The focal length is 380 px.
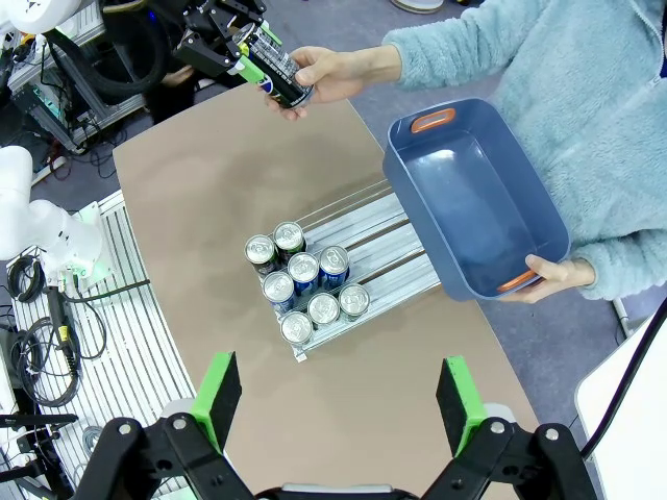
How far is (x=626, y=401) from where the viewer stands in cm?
69.5

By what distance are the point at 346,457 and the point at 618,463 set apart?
721mm

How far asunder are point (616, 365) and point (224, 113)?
1172 millimetres

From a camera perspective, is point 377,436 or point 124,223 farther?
point 124,223

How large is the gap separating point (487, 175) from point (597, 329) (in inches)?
65.78

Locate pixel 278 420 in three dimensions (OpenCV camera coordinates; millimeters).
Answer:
(-103, 314, 679)

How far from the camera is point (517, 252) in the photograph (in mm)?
571

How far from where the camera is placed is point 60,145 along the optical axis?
70.66 inches

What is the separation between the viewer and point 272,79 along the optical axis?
0.42m

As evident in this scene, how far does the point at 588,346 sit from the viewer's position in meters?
1.64

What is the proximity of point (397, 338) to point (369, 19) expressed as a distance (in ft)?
7.12

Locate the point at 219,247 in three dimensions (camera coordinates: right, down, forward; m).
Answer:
(-0.237, -0.024, 0.770)

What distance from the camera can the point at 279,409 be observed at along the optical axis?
2.245ft

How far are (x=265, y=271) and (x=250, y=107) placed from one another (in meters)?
0.45

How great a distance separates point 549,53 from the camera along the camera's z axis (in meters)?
0.47

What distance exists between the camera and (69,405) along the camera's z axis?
0.78 m

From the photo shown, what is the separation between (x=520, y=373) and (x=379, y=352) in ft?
4.12

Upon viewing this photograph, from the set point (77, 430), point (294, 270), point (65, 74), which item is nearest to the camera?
point (294, 270)

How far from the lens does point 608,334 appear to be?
1.66 meters

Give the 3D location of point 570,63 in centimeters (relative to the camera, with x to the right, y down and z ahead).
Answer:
(36.7, -30.1, 43.8)

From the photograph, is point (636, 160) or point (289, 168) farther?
point (289, 168)

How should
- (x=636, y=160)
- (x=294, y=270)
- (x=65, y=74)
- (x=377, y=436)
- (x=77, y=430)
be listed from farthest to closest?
(x=65, y=74) → (x=77, y=430) → (x=377, y=436) → (x=294, y=270) → (x=636, y=160)
